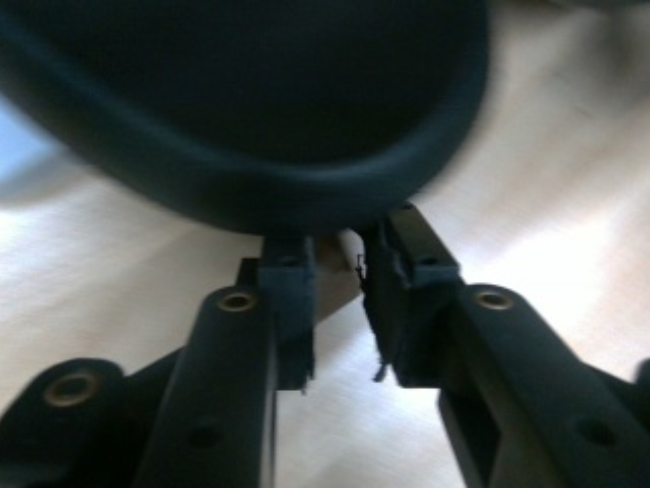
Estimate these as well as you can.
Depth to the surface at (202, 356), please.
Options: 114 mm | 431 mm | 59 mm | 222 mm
59 mm
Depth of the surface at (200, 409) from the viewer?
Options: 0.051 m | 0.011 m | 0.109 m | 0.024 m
0.051 m
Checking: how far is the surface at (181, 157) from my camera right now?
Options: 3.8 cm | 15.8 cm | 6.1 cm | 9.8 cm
6.1 cm
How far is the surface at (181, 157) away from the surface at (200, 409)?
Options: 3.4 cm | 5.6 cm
3.4 cm
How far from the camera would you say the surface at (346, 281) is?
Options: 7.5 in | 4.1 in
4.1 in
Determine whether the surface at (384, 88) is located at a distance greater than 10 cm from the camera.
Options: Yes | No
No
